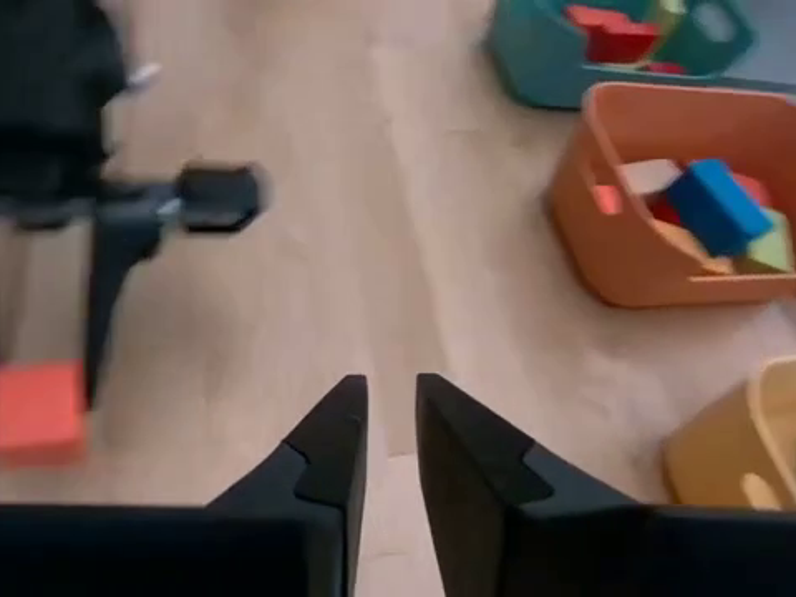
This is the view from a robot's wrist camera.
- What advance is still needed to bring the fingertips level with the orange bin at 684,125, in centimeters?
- about 31.8 centimeters
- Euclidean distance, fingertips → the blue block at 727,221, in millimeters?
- about 343 millimeters
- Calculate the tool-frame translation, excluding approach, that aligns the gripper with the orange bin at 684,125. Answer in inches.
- 9.6 inches right, 1.6 inches up
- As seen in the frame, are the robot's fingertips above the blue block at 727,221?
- no
